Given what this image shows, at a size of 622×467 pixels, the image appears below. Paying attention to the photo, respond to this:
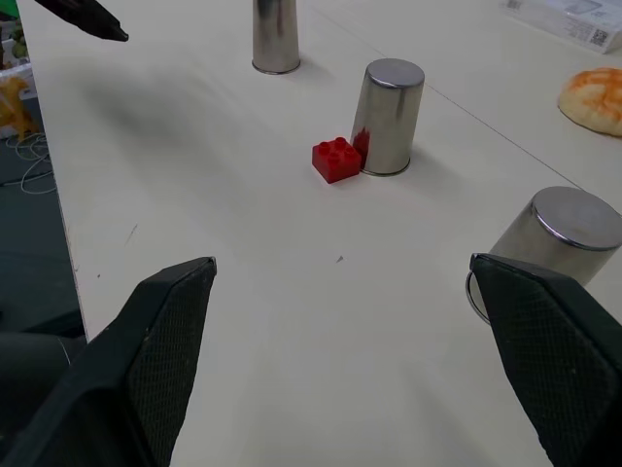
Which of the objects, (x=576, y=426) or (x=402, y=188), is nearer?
(x=576, y=426)

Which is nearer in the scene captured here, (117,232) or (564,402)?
(564,402)

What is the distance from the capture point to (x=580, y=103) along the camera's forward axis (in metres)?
0.394

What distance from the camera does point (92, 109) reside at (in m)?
0.376

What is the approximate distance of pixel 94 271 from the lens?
0.838ft

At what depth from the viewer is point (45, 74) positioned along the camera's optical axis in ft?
1.365

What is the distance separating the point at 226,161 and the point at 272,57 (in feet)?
0.538

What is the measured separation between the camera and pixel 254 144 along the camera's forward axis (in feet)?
1.140

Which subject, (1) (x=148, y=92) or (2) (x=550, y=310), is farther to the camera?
(1) (x=148, y=92)

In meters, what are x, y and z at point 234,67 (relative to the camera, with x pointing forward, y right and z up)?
(0.439, -0.082, 0.190)

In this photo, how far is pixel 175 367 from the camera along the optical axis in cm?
7.2

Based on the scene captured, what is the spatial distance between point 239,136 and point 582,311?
32.5 centimetres

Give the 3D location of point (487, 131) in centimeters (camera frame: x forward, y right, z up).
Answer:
(37.7, 17.9, 10.0)

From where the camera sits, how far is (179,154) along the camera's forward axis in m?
0.335

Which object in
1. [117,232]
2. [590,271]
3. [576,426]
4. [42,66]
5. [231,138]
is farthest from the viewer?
[42,66]

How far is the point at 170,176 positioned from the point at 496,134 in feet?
1.010

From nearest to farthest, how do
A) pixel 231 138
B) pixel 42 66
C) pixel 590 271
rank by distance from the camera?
pixel 590 271 → pixel 231 138 → pixel 42 66

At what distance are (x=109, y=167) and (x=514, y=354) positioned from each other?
32.9cm

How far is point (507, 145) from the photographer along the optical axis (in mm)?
364

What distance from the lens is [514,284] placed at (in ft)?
0.274

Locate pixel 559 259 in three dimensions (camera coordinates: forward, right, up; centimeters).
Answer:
(19.5, 13.0, -1.3)

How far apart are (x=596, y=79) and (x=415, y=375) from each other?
38.8cm

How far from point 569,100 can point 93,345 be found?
0.490 metres
